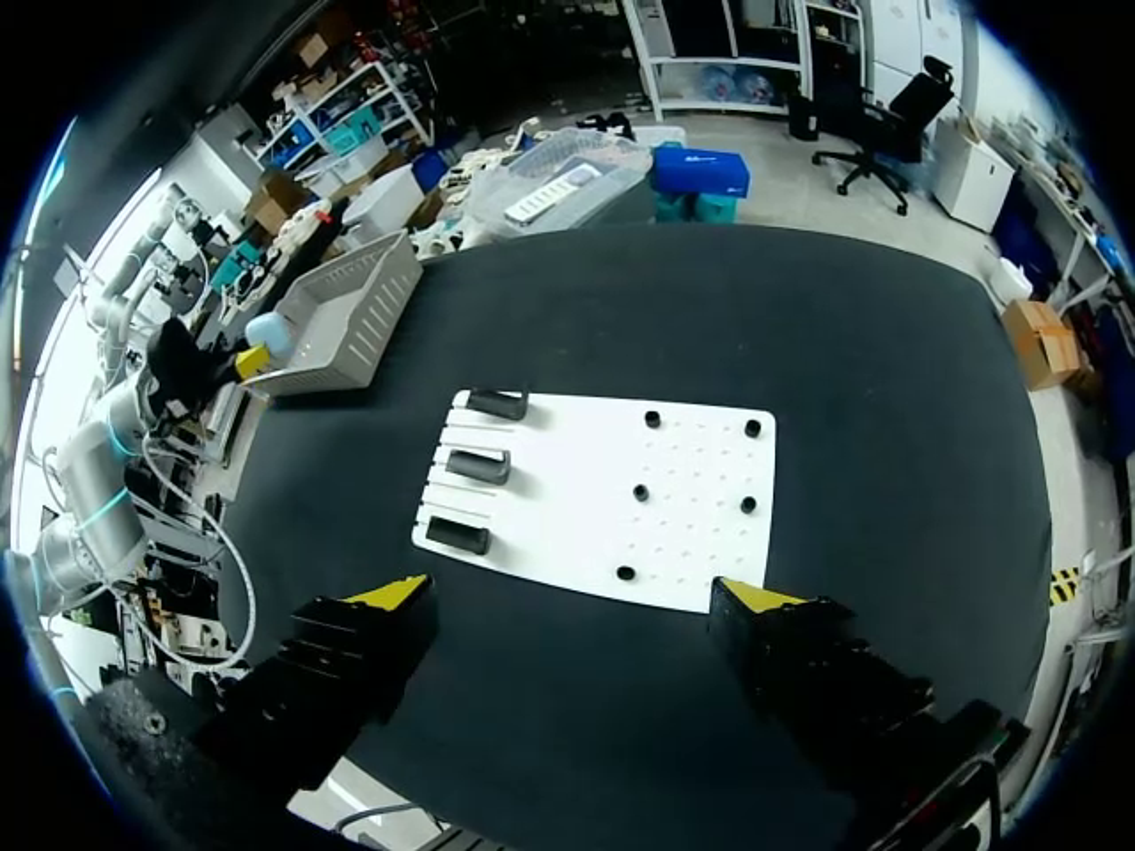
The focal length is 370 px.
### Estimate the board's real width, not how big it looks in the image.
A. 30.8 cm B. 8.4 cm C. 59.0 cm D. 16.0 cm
D

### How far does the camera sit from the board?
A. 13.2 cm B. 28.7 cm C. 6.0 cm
B

